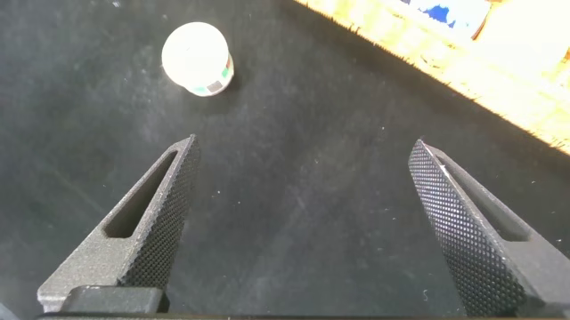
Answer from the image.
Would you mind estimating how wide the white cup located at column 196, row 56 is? Around 0.073 m, I'd say.
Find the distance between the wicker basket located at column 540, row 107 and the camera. I'd estimate 0.243 m.
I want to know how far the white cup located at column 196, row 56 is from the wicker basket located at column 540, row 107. My estimate is 0.311 m.
